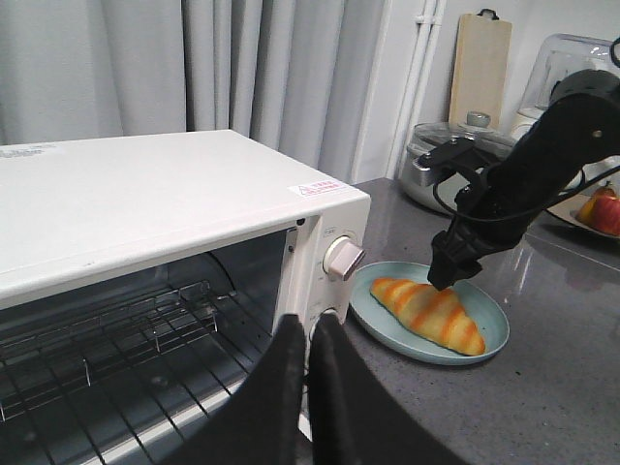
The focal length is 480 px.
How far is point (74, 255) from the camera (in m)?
0.252
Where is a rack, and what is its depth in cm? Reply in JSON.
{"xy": [104, 385], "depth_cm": 39.9}
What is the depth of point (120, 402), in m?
0.383
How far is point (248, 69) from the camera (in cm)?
75.9
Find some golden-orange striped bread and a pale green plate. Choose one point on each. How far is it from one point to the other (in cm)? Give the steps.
Golden-orange striped bread: at (429, 312), depth ≈ 56.5 cm
Pale green plate: at (482, 309), depth ≈ 61.9 cm
Difference across the image ≈ 8.2 cm
Depth difference = 61.9 - 56.5 = 5.4 cm
Total distance = √(difference across the image² + depth difference²) = √(8.2² + 5.4²) = 9.8 cm
